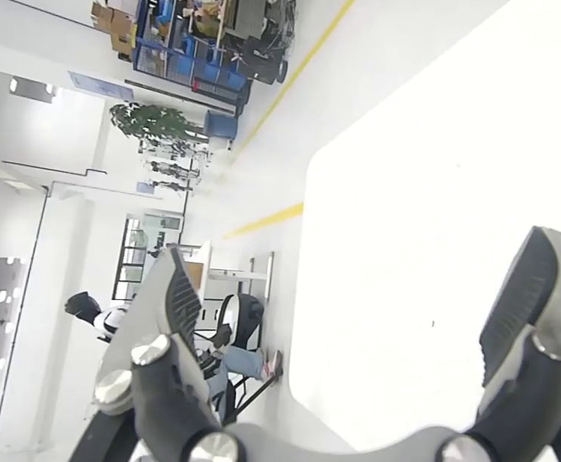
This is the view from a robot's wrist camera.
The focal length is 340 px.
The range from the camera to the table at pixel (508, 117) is 32.6 centimetres.
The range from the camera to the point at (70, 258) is 641.8 centimetres.
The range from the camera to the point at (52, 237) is 639.6 centimetres.
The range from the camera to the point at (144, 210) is 683.8 centimetres.
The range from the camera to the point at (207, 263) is 317.5 centimetres.
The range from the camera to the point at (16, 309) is 607.0 centimetres.
